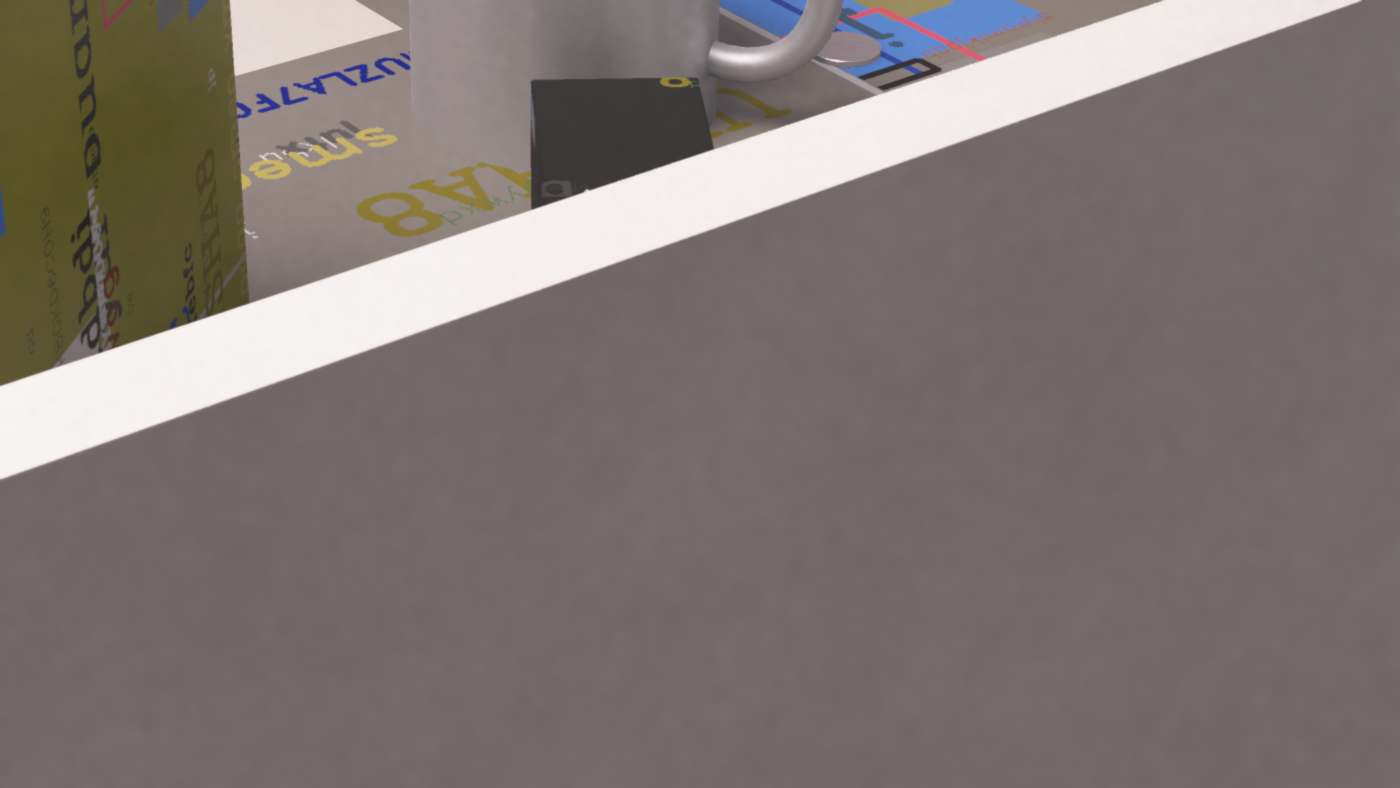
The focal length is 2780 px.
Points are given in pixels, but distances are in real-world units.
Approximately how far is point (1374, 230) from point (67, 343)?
253mm

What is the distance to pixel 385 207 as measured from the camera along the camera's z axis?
753mm

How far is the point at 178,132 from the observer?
595mm

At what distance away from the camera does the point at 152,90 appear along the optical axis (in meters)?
0.577

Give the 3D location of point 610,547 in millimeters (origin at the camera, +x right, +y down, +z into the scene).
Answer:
(-14, 23, 422)

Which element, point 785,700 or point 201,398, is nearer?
point 201,398

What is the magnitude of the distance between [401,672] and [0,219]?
0.497 feet

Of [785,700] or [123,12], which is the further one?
[123,12]

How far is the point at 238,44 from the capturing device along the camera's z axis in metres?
0.841

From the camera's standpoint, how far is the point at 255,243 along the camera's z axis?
733 mm

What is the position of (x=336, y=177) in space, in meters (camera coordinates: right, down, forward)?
(-0.100, -0.060, 0.767)

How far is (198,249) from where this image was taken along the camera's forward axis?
617 mm

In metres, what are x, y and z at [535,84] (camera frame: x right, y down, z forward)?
(-0.043, -0.082, 0.733)

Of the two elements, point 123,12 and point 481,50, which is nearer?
point 123,12

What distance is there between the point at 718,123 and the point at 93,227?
0.283 m

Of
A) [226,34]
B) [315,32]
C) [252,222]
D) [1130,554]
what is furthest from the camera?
[315,32]

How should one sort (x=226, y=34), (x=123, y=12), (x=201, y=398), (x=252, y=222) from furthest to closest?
(x=252, y=222) > (x=226, y=34) > (x=123, y=12) > (x=201, y=398)

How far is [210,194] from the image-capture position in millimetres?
621

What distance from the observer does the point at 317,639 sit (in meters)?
0.391

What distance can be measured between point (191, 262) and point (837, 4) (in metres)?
0.230

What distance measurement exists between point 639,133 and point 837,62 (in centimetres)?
14.5

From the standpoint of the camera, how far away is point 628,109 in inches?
28.41

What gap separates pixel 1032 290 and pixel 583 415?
94 millimetres
